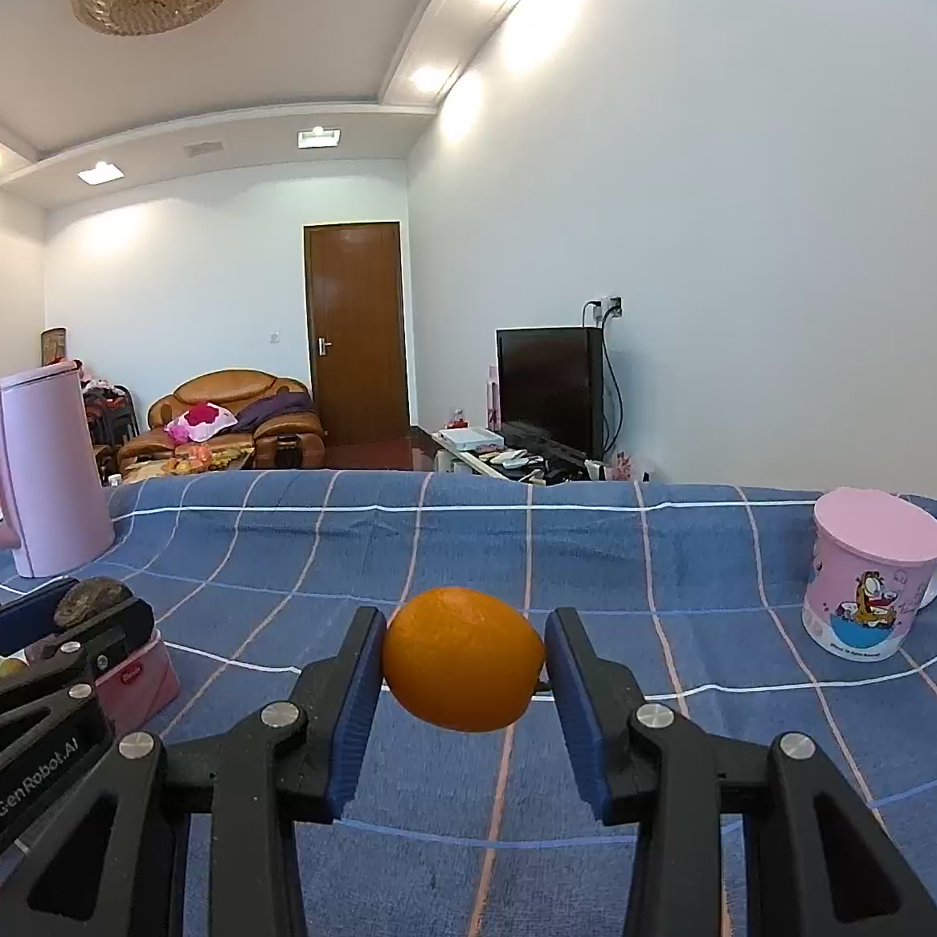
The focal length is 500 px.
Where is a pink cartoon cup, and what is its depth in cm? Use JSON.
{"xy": [878, 550], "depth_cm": 20.5}
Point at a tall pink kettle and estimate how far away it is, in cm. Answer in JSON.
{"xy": [56, 528], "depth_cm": 38.4}
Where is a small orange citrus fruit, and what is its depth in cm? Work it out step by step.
Pixel: (463, 659)
Opposite edges: (384, 636), (535, 682)
Apparent size = √((535 − 384)² + (682 − 636)²) = 158 px
Real size ≈ 3.6 cm
Depth = focal length × real size / apparent size = 500 × 3.6 / 158 = 11.4 cm
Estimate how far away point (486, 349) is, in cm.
272.8
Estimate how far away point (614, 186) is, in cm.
141.2
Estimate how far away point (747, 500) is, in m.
0.347
